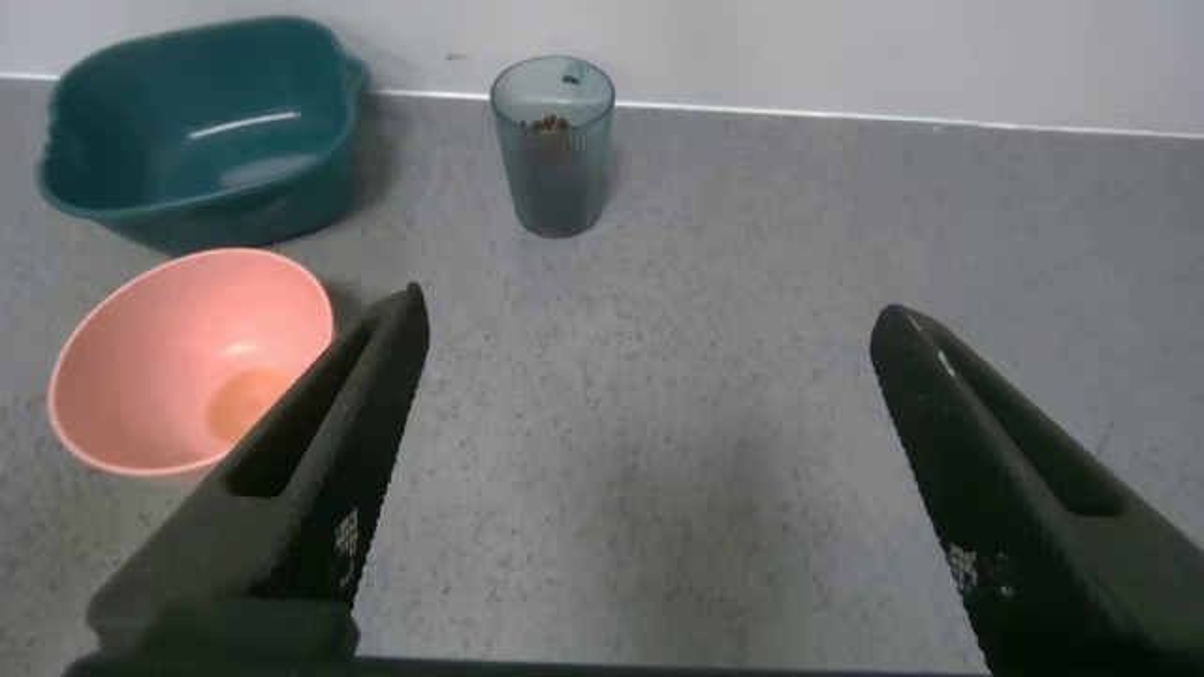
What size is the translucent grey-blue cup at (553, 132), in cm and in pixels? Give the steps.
Real size ~ 12.9 cm
Edges: (553, 57), (553, 236)
Apparent size = 236 - 57 = 179 px
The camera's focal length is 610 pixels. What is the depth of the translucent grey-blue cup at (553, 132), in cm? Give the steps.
Depth = focal length * real size / apparent size = 610 * 12.9 / 179 = 44.0 cm
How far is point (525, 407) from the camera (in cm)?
40.0
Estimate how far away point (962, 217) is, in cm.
50.6
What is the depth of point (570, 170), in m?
0.426
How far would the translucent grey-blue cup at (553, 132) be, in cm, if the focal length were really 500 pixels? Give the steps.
Depth = focal length * real size / apparent size = 500 * 12.9 / 179 = 36.0 cm
